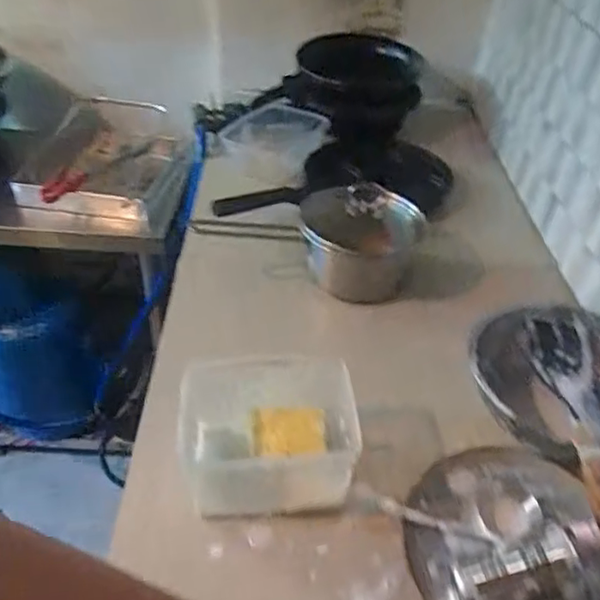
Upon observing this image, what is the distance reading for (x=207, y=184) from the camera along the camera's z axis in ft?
3.708

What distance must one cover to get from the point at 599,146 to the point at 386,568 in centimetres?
63.1

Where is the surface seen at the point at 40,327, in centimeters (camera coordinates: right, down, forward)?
(-57.7, 6.2, 135.5)

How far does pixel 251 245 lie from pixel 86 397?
2.555 feet

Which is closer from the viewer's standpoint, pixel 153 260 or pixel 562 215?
pixel 562 215

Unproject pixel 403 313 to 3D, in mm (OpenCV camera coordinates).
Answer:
(148, 20, 842)

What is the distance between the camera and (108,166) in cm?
119.7

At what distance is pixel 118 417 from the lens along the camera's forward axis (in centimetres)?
143.8

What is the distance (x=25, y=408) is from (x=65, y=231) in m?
0.487

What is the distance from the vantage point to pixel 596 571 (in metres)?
0.518

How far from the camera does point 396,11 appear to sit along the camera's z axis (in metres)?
1.320

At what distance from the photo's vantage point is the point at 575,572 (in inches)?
18.48

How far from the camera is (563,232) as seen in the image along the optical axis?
0.894m

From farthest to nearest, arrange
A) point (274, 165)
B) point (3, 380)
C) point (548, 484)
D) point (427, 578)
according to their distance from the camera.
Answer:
point (3, 380) → point (274, 165) → point (548, 484) → point (427, 578)

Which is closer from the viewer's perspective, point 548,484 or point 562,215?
point 548,484

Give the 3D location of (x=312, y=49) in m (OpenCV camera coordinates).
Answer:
(0.025, -0.489, 1.177)

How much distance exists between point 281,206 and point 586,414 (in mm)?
523

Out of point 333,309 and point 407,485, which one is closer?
point 407,485

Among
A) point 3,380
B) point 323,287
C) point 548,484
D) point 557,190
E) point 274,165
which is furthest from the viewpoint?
point 3,380

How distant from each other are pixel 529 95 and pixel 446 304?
0.455 m

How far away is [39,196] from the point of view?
43.74 inches

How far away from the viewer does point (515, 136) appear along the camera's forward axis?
1.051 m

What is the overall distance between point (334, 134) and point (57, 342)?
76.5cm
